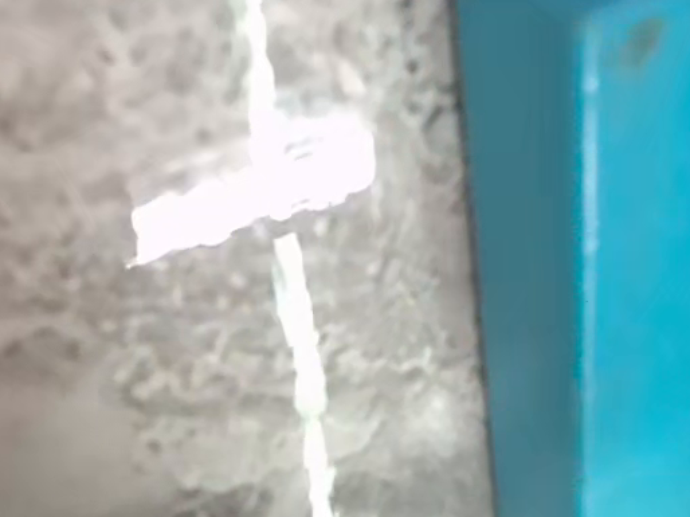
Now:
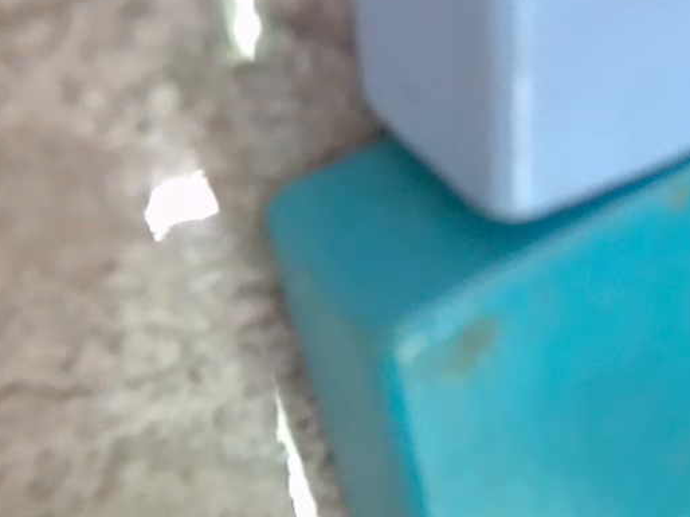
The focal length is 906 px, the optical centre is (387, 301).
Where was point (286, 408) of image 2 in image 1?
[398, 42]
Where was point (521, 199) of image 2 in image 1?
out of view
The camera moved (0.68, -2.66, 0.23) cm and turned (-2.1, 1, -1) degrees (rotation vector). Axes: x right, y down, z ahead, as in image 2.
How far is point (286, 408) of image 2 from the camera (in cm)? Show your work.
In image 1: (398, 42)
Lens distortion: small, but non-square pixels can throw off triangulation
Estimated depth: about 6.2 cm
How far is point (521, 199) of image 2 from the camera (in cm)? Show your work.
In image 1: out of view, so can't triangulate
Estimated depth: about 4.2 cm
